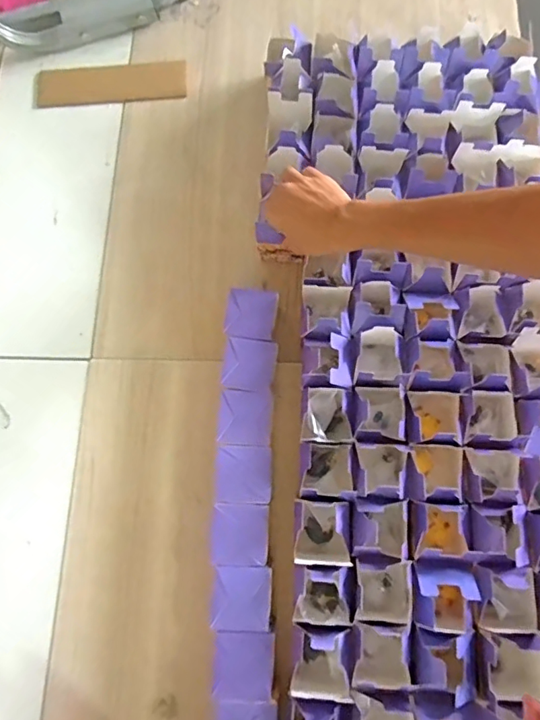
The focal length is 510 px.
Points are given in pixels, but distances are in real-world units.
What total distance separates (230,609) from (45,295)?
0.455m

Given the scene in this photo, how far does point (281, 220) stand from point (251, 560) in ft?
1.172

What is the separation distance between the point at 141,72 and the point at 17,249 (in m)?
0.327

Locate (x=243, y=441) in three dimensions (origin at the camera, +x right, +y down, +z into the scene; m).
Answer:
(-0.028, 0.088, 0.585)

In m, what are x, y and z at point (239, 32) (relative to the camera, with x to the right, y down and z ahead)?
(-0.048, -0.508, 0.755)

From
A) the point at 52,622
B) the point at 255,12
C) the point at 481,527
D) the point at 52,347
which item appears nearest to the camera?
the point at 481,527

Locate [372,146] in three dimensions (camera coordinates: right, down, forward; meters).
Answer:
(0.129, -0.267, 0.612)

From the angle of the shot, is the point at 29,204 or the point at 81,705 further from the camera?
the point at 29,204

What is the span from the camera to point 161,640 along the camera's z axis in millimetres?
613

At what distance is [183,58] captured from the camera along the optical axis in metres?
0.757

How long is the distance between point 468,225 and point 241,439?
33.7cm

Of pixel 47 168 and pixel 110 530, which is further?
pixel 47 168

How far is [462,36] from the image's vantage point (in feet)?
2.125

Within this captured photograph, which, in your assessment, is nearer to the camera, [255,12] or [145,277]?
[145,277]

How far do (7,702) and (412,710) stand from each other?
1.434ft

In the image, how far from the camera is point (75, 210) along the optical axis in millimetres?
726

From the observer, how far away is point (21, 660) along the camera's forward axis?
0.607 m

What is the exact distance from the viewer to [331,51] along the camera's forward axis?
0.668 m

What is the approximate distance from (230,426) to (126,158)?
1.379 feet

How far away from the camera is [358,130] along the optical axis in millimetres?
633

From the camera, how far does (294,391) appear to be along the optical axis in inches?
25.45

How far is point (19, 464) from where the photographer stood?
0.657m

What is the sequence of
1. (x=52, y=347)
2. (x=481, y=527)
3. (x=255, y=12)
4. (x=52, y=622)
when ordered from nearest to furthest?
(x=481, y=527) < (x=52, y=622) < (x=52, y=347) < (x=255, y=12)
